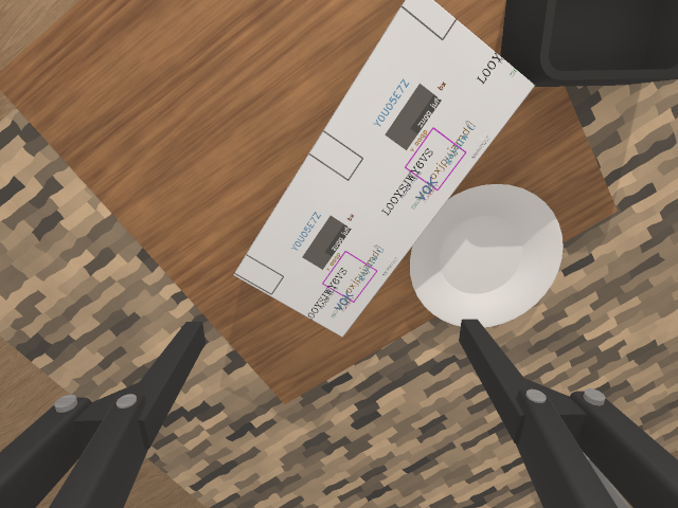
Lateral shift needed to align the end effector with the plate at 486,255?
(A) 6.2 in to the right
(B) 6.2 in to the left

A

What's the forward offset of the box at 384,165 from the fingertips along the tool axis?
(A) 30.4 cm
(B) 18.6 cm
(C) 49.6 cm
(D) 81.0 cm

B

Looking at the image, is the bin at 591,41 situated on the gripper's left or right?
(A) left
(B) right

B

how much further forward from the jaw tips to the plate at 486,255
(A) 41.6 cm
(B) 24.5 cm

B

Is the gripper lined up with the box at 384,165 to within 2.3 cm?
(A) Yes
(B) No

B

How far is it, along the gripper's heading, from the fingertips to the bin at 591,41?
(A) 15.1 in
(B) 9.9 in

B

